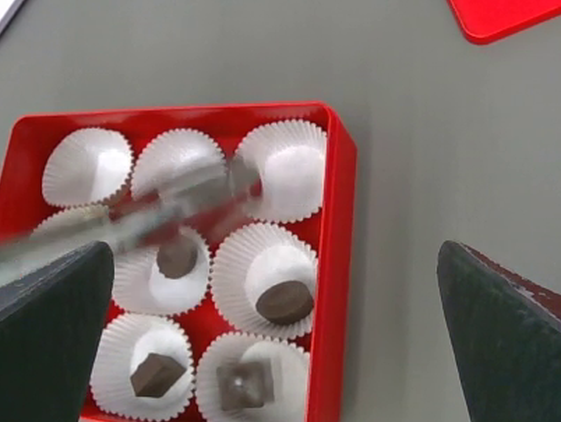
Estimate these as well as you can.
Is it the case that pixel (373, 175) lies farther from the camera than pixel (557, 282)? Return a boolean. True
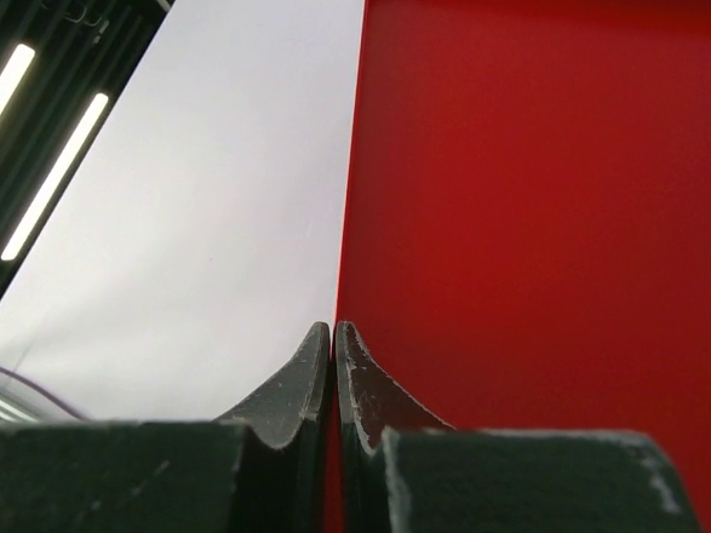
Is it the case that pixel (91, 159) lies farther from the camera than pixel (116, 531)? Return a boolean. True
